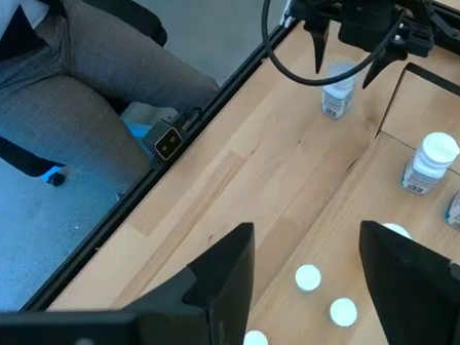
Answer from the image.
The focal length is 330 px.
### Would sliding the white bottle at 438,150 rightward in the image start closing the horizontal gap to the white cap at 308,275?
no

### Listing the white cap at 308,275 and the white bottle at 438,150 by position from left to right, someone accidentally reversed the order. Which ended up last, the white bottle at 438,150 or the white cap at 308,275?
the white cap

